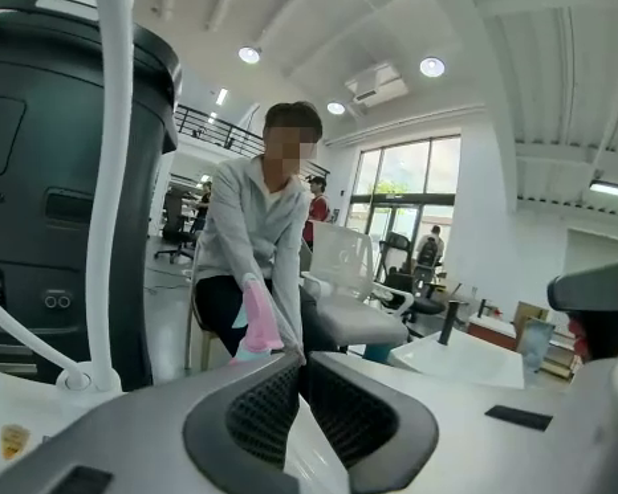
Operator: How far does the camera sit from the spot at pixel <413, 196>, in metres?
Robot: 5.06
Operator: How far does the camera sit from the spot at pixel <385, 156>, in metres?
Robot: 5.98
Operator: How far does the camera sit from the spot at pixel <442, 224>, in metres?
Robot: 4.37
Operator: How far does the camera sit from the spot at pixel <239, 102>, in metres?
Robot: 4.96
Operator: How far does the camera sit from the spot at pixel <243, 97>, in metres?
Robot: 4.91
